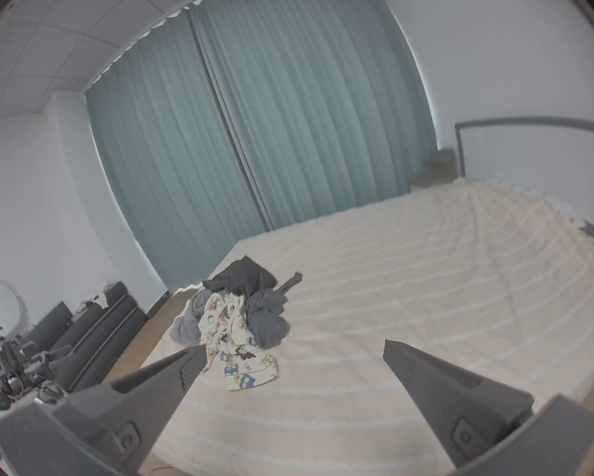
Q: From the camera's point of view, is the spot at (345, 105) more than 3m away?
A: no
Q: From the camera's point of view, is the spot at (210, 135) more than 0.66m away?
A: yes
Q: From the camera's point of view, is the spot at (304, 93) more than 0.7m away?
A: yes
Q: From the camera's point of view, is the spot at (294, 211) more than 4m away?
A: no
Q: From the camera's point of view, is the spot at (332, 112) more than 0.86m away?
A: yes
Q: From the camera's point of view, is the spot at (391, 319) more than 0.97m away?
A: no
